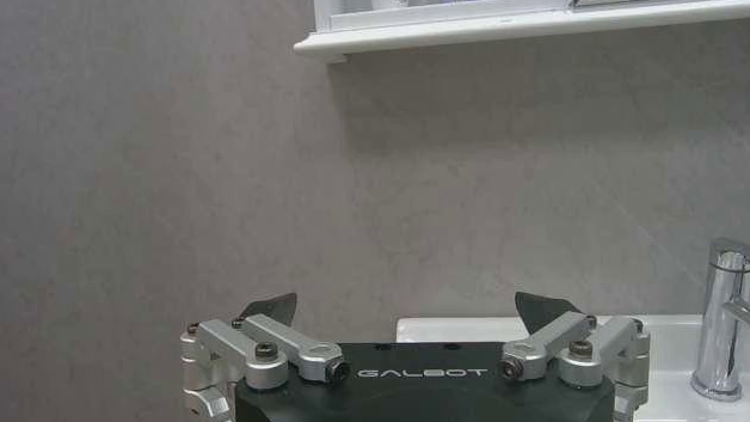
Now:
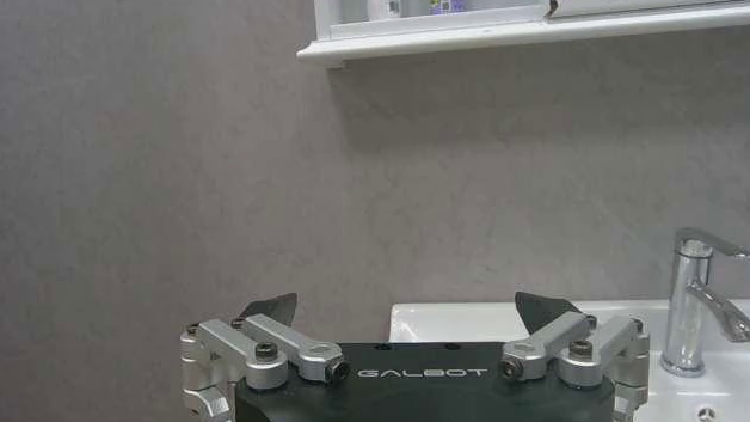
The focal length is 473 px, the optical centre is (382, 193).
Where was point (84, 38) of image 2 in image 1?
[65, 31]
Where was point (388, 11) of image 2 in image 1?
[394, 0]
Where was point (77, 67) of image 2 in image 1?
[57, 62]
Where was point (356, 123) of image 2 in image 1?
[358, 123]
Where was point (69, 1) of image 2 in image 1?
out of view
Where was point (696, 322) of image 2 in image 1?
[733, 340]
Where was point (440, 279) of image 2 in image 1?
[449, 291]
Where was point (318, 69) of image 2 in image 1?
[317, 64]
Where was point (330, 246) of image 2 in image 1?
[330, 256]
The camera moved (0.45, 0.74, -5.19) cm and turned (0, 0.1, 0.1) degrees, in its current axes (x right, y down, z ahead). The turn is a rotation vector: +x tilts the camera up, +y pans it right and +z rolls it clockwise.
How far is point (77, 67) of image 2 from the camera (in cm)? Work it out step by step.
Match in image 1: (57, 62)
Lens distortion: small
Without the rotation = (57, 62) rotated by (0, -0.1, -0.1) degrees = (56, 62)
Parallax in x = 56 - 77 = -21 px
Pixels from centre = 56 - 382 = -326 px
Depth = (focal length × move right - pixels from centre × move ahead) / parallax = (473 × 0.45 - (-326) × (-5.19)) / (-21) = (212.85 - 1691.94) / (-21) = -1479.09 / (-21) = 70.4 cm
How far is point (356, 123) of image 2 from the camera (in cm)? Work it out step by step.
Match in image 1: (358, 123)
Lens distortion: small
Without the rotation = (358, 123) rotated by (0, -0.1, -0.1) degrees = (357, 123)
Parallax in x = 357 - 356 = 1 px, too small to triangulate
Depth by eye ≈ 66.3 cm
